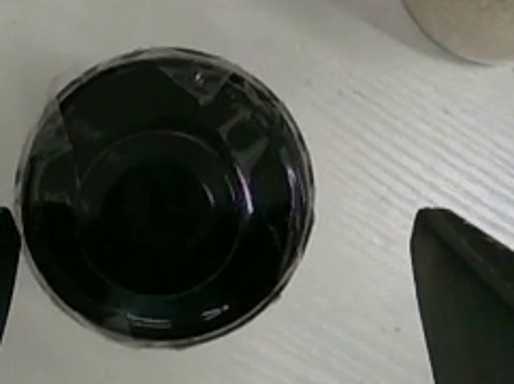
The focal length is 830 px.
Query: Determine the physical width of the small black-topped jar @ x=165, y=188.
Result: 5.6cm
